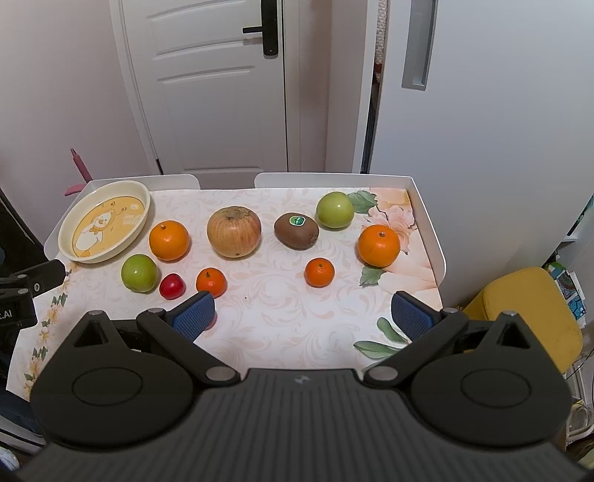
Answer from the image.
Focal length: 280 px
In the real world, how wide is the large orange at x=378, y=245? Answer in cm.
5.8 cm.
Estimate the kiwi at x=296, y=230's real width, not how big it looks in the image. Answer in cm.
6.4 cm.
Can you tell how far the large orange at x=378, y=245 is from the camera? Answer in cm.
35.0 cm.
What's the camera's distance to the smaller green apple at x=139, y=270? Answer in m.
0.317 m.
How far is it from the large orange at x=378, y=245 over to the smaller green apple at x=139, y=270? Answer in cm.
31.6 cm.
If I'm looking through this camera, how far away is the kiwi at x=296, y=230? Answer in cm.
37.6 cm.
